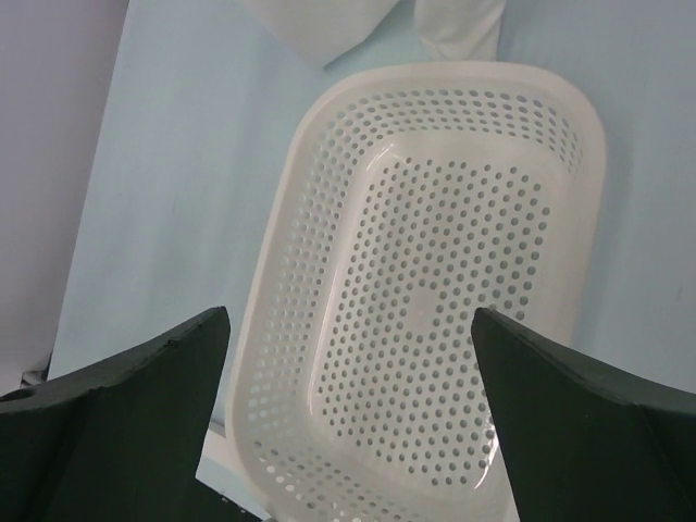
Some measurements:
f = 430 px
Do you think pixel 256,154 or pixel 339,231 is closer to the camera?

Pixel 339,231.

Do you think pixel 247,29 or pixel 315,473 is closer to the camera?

Pixel 315,473.

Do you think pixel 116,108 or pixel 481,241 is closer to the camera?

Pixel 481,241.

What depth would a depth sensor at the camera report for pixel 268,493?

Approximately 33.1 centimetres.

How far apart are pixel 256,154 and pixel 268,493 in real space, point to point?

Approximately 36.0 centimetres.

